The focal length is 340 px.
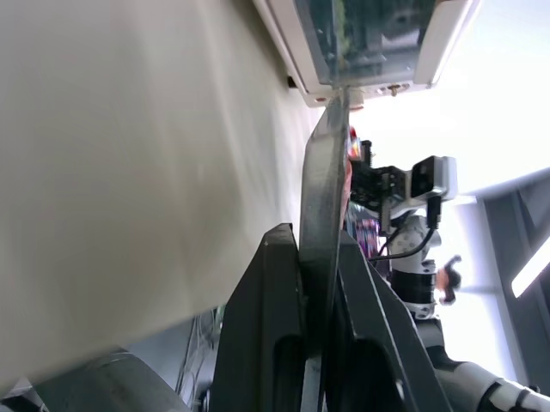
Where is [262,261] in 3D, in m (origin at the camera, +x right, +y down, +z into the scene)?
(-0.003, 0.011, 0.072)

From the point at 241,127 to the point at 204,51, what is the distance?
2.21 inches

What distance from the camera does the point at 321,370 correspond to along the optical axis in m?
0.063

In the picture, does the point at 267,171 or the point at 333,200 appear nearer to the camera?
the point at 333,200

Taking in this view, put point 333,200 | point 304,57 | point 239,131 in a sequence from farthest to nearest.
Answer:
point 304,57
point 239,131
point 333,200

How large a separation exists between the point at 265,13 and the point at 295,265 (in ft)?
0.806

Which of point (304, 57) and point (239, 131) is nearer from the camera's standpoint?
point (239, 131)

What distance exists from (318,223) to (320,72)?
322 millimetres

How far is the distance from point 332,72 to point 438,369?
0.358 m

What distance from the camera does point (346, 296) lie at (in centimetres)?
6.2

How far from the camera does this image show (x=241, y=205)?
9.02 inches

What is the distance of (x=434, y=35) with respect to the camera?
0.955ft

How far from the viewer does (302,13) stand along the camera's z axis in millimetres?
259

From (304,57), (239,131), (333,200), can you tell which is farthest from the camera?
(304,57)

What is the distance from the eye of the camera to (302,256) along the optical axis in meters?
0.071

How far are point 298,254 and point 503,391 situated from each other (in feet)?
1.290

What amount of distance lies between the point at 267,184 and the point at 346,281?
0.711 ft

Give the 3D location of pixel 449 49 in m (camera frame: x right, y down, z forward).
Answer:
(0.163, -0.148, 0.313)

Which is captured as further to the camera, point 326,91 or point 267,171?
point 326,91

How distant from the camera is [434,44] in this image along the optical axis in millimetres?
304

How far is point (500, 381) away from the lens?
0.356 metres

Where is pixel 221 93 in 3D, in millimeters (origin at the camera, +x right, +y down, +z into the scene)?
(-34, -73, 215)

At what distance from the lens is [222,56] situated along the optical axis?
22.0cm
